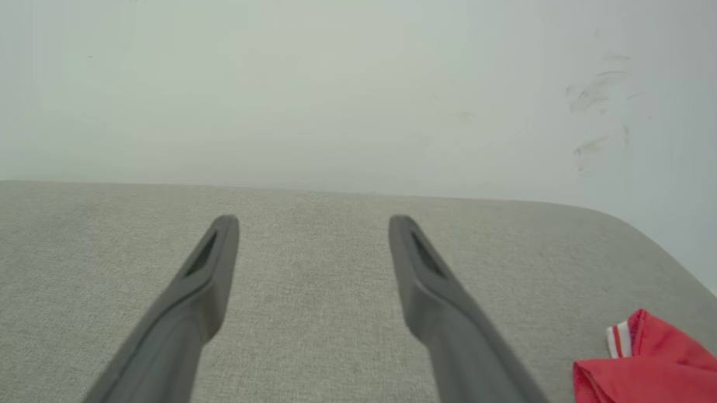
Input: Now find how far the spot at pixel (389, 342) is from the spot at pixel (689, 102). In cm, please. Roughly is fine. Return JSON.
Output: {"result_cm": 65}
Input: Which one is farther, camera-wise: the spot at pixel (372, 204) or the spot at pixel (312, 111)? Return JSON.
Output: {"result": "spot at pixel (312, 111)"}
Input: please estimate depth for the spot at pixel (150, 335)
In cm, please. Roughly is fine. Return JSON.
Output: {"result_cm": 7}
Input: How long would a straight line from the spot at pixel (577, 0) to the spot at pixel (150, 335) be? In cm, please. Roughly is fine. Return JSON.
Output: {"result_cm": 69}
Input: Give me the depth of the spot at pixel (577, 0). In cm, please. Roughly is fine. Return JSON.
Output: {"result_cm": 58}
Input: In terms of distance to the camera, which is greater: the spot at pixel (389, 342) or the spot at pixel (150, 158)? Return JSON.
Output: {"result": "spot at pixel (150, 158)"}
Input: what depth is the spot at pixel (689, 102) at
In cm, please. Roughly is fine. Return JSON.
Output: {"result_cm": 64}
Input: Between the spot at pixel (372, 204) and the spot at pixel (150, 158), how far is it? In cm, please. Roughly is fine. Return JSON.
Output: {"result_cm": 48}
